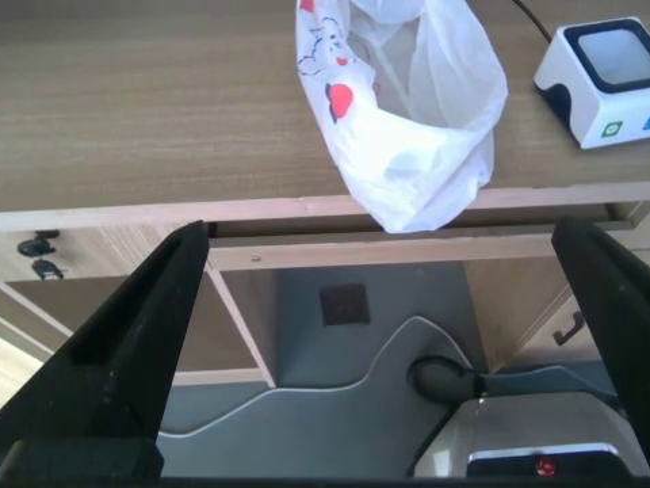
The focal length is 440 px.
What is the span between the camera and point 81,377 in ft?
0.257

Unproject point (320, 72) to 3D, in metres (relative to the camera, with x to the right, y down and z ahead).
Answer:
(-0.004, -0.133, 0.354)

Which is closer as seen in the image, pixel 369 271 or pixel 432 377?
pixel 432 377

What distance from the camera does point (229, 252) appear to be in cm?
51.2

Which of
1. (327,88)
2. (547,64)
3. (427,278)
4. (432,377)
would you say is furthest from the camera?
(427,278)

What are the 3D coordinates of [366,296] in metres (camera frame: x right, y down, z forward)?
(0.104, 0.134, 1.124)

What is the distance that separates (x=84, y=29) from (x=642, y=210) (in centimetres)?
70.4

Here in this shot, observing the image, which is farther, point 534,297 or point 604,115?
point 534,297

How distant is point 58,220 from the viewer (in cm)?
42.0

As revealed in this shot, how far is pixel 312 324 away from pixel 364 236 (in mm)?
621

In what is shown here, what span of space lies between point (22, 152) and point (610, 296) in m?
0.518

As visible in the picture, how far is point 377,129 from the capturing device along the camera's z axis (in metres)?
0.317

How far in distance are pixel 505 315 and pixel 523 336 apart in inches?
3.14

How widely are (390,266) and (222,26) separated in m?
0.744

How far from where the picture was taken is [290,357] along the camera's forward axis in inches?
41.27

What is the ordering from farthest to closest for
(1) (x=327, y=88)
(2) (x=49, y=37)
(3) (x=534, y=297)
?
1. (3) (x=534, y=297)
2. (2) (x=49, y=37)
3. (1) (x=327, y=88)

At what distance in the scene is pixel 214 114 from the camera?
47.9 cm

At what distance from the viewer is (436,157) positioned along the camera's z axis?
1.113 ft

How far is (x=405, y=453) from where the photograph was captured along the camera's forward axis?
931mm

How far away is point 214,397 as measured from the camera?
100.5cm

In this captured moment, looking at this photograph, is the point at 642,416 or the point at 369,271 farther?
the point at 369,271

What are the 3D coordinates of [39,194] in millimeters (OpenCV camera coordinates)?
(-264, -45, 422)

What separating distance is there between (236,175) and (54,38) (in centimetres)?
34.2
